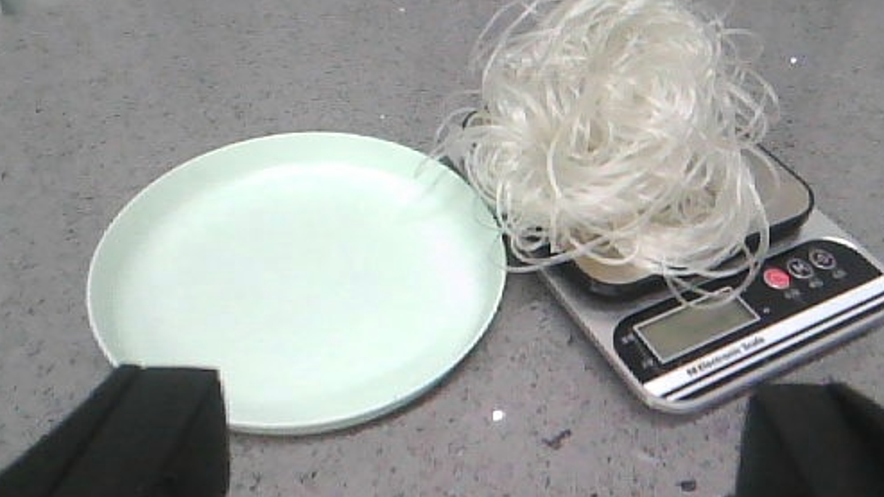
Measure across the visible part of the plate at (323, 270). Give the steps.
Real span ~ 18.0 cm
Edge pixels: (88, 283), (502, 283)
Span in pixels = 502 - 88 = 414 px
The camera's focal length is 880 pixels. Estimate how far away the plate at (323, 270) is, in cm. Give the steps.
Distance = focal length * real span / span in pixels = 880 * 18.0 / 414 = 38.3 cm
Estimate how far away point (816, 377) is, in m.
0.393
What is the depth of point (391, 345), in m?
0.386
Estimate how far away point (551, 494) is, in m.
0.343
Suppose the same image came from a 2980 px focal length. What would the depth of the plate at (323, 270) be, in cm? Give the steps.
Distance = focal length * real span / span in pixels = 2980 * 18.0 / 414 = 129.6 cm
